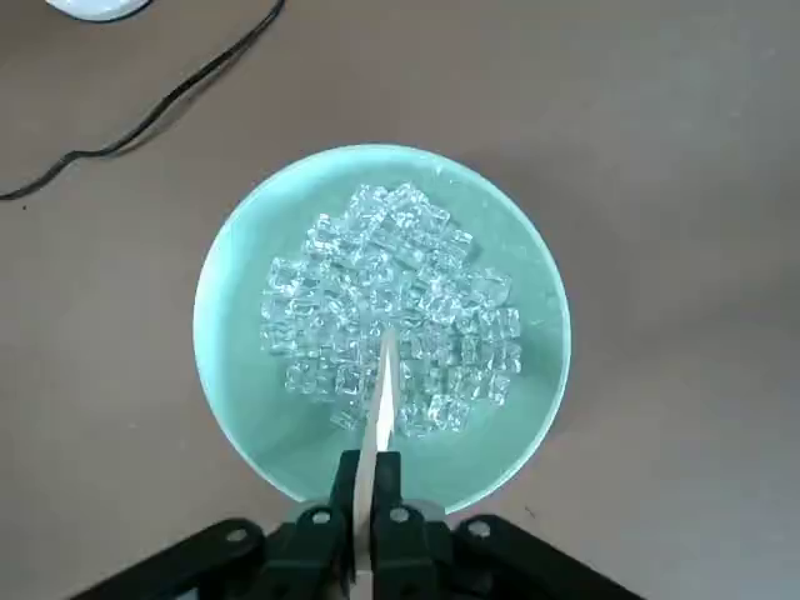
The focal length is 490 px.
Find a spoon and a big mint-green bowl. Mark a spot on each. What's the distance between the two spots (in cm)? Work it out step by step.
Spoon: at (383, 393), depth ≈ 17.0 cm
Big mint-green bowl: at (250, 414), depth ≈ 28.1 cm
Offset in the image plane ≈ 8.8 cm
Depth offset = 28.1 − 17.0 = 11.1 cm
Total distance = √(offset in the image plane² + depth offset²) = √(8.8² + 11.1²) = 14.2 cm
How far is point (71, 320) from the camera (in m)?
0.39
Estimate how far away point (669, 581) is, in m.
0.34
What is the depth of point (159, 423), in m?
0.38
